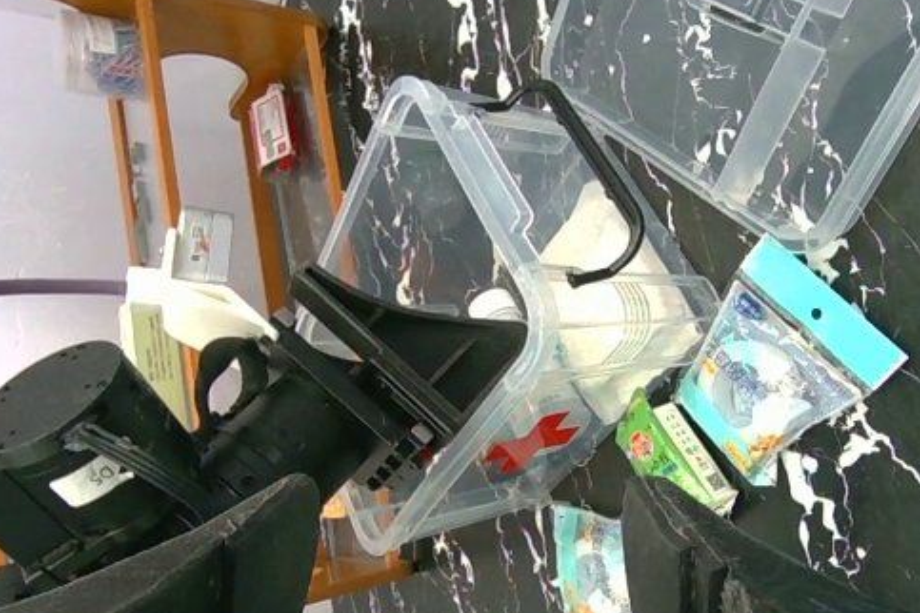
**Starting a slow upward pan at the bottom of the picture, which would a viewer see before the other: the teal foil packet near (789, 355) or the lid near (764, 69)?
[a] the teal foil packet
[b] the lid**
a

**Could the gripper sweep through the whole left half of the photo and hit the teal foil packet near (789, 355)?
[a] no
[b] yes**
a

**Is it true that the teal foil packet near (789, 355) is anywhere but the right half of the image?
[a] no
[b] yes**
a

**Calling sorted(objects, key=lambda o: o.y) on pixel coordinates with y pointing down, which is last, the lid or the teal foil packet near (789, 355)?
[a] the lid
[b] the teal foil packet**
b

